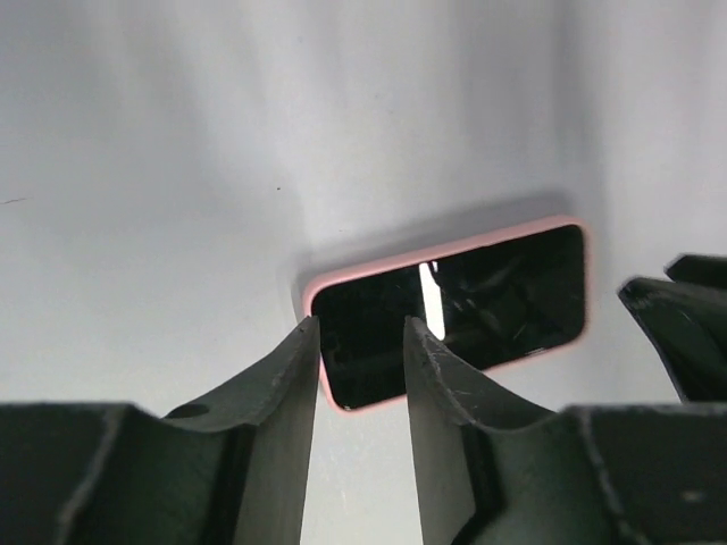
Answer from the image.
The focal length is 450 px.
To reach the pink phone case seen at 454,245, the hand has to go right.
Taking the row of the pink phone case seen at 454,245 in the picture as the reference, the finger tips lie below it.
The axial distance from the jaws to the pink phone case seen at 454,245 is 0.06 metres.
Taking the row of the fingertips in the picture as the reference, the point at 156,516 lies below it.
